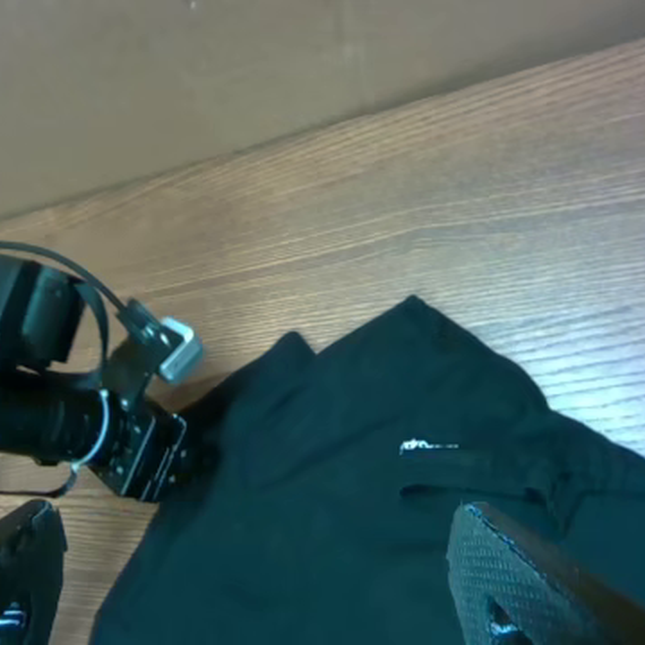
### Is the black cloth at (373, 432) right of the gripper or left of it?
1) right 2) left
1

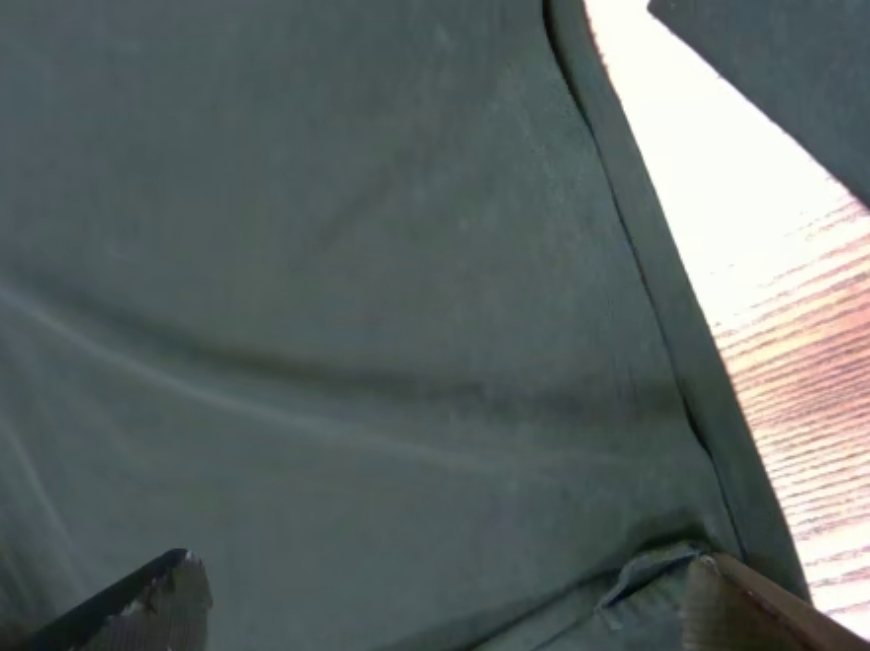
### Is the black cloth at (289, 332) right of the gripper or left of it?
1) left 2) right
1

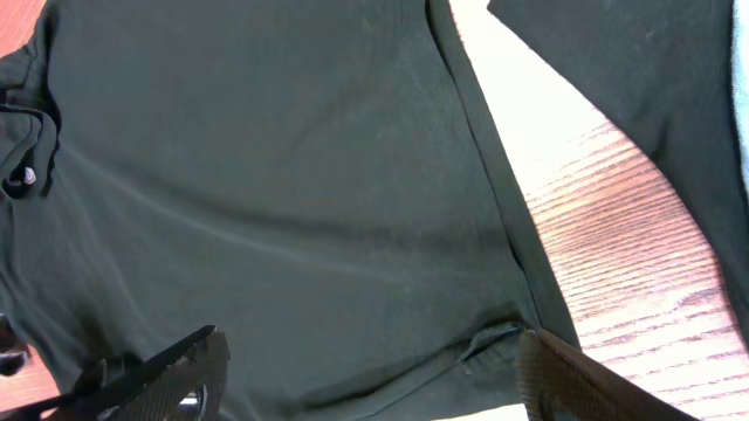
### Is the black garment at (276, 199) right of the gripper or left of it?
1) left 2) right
1

